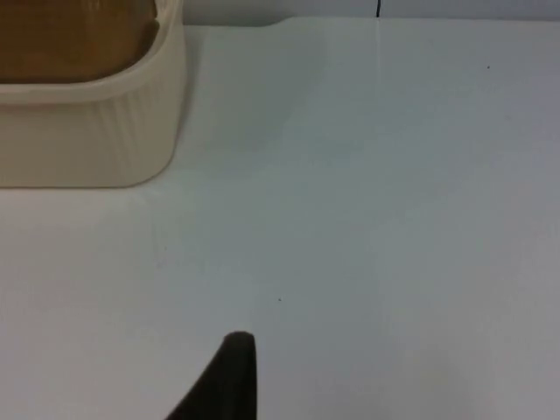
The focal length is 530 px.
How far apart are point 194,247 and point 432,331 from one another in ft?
0.682

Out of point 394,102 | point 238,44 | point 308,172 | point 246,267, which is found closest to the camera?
point 246,267

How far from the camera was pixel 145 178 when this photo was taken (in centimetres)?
50.6

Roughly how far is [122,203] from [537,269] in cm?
36.8

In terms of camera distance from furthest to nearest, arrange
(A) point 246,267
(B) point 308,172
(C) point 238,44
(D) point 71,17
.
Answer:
(C) point 238,44, (B) point 308,172, (A) point 246,267, (D) point 71,17

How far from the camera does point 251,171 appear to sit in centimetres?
52.6

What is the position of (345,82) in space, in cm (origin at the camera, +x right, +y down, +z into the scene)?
(7.7, -16.6, 62.3)

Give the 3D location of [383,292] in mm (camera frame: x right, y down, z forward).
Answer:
(84, 54, 430)

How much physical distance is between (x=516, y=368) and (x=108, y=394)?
29.2 centimetres

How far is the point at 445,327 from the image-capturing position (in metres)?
0.409

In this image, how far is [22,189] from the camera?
1.669 ft

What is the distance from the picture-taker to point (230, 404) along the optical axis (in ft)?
0.274

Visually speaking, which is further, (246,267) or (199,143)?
(199,143)

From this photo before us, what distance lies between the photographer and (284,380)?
1.258 ft

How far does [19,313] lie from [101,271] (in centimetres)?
6.9

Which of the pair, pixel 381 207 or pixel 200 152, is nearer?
pixel 381 207

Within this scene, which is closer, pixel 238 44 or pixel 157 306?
pixel 157 306

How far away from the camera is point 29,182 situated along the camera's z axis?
1.620 feet

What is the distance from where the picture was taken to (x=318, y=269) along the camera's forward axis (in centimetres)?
44.6

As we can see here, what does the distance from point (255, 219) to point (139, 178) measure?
11.7cm

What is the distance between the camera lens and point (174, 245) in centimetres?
46.7

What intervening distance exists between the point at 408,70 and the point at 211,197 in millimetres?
300

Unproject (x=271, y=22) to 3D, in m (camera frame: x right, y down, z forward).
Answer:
(-0.010, -0.278, 0.733)
